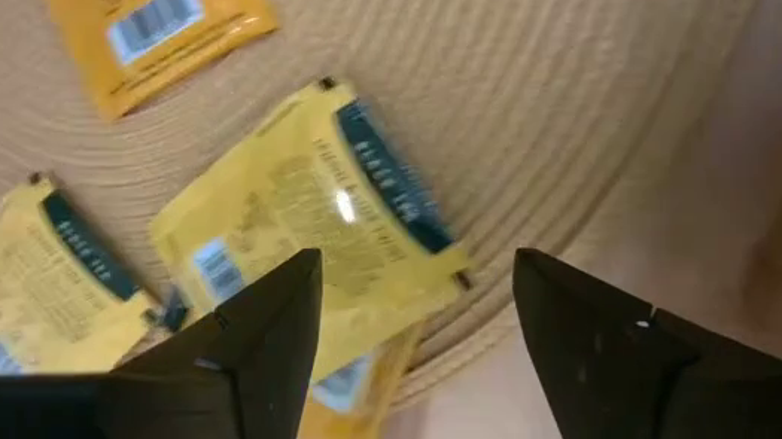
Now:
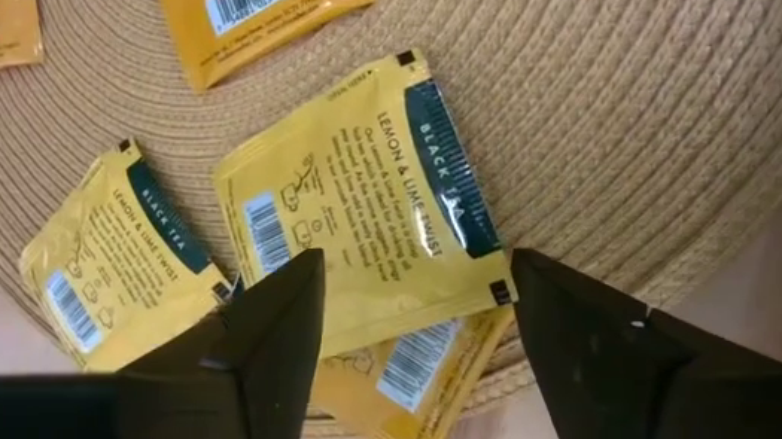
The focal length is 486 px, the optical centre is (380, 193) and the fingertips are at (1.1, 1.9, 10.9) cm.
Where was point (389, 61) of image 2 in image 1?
[312, 89]
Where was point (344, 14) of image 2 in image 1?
[251, 39]
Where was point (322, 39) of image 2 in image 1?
[231, 64]
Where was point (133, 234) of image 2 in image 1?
[53, 268]
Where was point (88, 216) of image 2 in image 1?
[2, 254]
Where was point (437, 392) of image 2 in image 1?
[367, 391]
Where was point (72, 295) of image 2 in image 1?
out of view
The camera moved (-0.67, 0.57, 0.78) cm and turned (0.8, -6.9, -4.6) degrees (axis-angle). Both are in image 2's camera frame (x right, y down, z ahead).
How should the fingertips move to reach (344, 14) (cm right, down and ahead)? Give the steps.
Match in image 1: (251, 39)
Lens distortion: small
With the camera's turn undone = (251, 39) rotated by (-0.8, 6.9, 4.6) degrees = (324, 43)
Parallax in y = 43 − 14 = 29 px
Pixels from centre = 43 − 193 = -150 px
Depth = (focal length × move down − pixels from centre × move ahead) ÷ parallax = (486 × 0.57 − (-150) × 0.78) ÷ 29 = (277.02 − (-117)) ÷ 29 = 394.02 ÷ 29 = 13.6 cm
Right of the camera = (x − centre x) × depth ÷ focal length = (344 − 380) × 13.6 ÷ 486 = -1.0 cm
Down from the camera = (y − centre y) × depth ÷ focal length = (14 − 193) × 13.6 ÷ 486 = -5.0 cm
From the fingertips = (right, down, depth) − fingertips = (-1.0, -5.0, 13.6) − (1.1, 1.9, 10.9) = (-2.1, -6.9, 2.7) cm
Would closing now pinch that exact spot? no
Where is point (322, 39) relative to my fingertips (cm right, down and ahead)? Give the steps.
Match in image 1: (231, 64)
Lens distortion: small
With the camera's turn undone = (231, 64) rotated by (-0.8, 6.9, 4.6) degrees = (303, 66)
Parallax in y = 66 − 39 = 27 px
Pixels from centre = 66 − 193 = -127 px
Depth = (focal length × move down − pixels from centre × move ahead) ÷ parallax = (486 × 0.57 − (-127) × 0.78) ÷ 27 = (277.02 − (-99.06)) ÷ 27 = 376.08 ÷ 27 = 13.9 cm
Right of the camera = (x − centre x) × depth ÷ focal length = (322 − 380) × 13.9 ÷ 486 = -1.7 cm
Down from the camera = (y − centre y) × depth ÷ focal length = (39 − 193) × 13.9 ÷ 486 = -4.4 cm
From the fingertips = (right, down, depth) − fingertips = (-1.7, -4.4, 13.9) − (1.1, 1.9, 10.9) = (-2.8, -6.3, 3.0) cm
Would closing now pinch that exact spot? no
